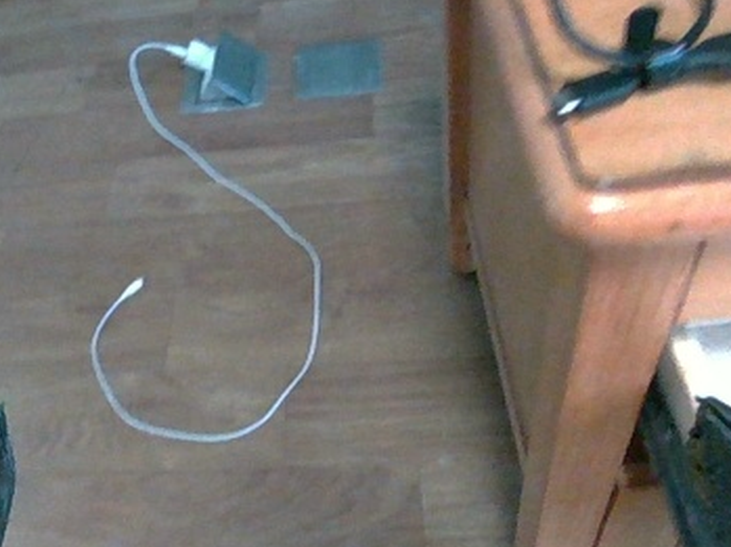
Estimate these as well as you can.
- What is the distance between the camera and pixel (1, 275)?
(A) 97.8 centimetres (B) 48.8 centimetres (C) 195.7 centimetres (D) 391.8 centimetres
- A
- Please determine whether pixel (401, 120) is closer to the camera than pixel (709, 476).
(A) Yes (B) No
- B
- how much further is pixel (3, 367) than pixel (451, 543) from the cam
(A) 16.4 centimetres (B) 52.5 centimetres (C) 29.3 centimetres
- A
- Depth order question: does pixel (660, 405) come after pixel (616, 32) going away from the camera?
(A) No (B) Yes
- B
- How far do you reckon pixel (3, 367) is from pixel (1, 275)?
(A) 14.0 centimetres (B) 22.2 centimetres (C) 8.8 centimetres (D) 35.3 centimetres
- A
